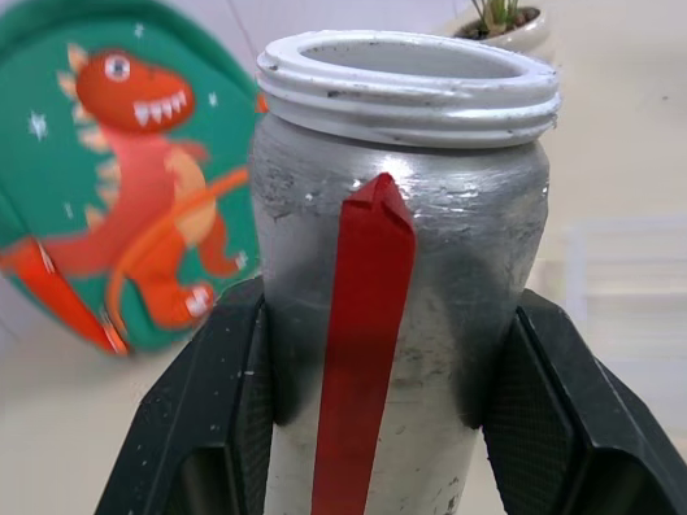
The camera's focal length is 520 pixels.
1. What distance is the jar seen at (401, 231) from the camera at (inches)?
2.4 inches.
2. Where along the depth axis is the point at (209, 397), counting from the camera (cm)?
Looks like 6.2 centimeters.
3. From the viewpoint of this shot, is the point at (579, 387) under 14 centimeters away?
Yes
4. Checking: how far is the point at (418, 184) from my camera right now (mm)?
That's 61 millimeters.
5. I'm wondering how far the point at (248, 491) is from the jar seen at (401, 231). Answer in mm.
roughly 39 millimeters
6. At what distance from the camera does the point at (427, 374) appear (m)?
About 0.070 meters from the camera.
